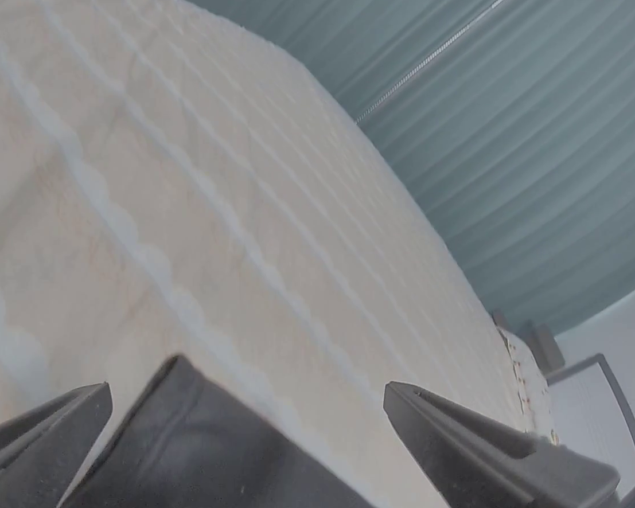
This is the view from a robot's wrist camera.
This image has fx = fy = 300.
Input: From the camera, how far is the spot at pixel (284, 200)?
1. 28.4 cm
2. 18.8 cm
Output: 1
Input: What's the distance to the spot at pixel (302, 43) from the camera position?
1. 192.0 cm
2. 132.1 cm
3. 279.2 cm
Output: 2
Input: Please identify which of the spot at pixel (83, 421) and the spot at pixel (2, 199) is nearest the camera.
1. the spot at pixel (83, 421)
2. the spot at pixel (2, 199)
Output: 1
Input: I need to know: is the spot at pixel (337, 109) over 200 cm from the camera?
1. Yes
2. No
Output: 2
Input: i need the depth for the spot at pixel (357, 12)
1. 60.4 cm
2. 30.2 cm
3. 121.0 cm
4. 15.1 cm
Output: 3
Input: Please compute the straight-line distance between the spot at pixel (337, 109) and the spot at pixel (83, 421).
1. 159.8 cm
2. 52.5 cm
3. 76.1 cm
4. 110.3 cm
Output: 4
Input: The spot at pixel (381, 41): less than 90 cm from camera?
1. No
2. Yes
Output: 1
